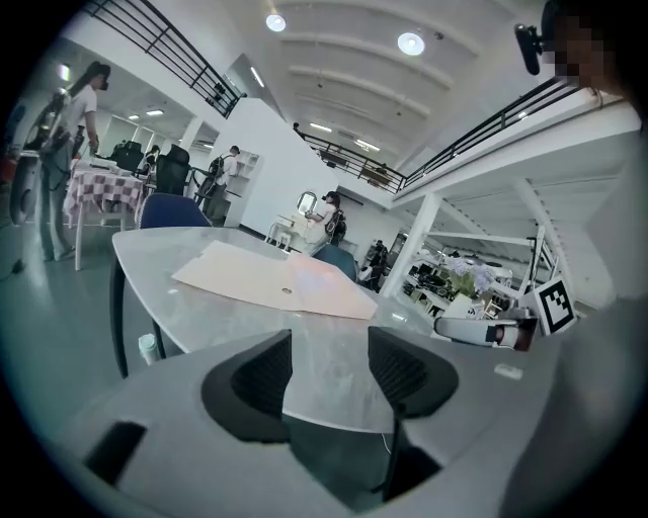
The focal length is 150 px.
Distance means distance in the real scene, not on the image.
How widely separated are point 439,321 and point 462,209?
13.243ft

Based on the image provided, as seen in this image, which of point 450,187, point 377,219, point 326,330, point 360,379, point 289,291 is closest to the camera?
point 360,379

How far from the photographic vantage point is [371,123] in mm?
5263

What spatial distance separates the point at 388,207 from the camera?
16.054 feet

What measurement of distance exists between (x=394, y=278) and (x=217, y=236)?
282.1 cm

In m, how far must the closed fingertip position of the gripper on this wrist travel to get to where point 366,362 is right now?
0.246

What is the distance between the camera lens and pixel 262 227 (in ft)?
12.051

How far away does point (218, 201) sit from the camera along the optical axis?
294.0 centimetres

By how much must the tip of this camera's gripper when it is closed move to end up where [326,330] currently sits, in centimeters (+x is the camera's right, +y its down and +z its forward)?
(-1.4, 12.1, 22.2)

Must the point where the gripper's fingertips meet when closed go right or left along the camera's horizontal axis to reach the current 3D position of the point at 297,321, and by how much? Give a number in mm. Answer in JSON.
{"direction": "left", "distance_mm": 79}

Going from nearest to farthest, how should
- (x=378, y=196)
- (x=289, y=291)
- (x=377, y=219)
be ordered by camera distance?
(x=289, y=291) < (x=378, y=196) < (x=377, y=219)

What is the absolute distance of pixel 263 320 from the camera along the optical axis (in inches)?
10.85

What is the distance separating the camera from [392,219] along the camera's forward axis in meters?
5.584

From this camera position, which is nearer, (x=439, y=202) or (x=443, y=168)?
(x=443, y=168)

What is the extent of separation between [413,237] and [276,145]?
388.5 centimetres

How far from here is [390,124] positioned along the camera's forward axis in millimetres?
4798

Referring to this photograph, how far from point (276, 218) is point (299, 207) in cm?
69.8

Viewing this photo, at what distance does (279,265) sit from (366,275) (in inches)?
123.10

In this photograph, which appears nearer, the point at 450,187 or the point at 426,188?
the point at 450,187

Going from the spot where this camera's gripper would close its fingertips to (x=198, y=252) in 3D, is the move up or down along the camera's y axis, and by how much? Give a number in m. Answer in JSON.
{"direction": "up", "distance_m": 0.061}

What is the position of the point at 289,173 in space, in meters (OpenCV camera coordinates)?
(-0.991, -2.031, 3.467)

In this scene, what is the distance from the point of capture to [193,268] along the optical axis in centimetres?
29.3

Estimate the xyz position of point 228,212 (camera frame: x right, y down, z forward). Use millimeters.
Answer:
(-2308, -971, 3074)

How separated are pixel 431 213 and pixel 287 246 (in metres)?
3.047

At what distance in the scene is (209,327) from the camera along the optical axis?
19.4 centimetres

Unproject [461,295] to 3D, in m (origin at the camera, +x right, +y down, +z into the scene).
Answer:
(0.444, 0.138, 0.411)
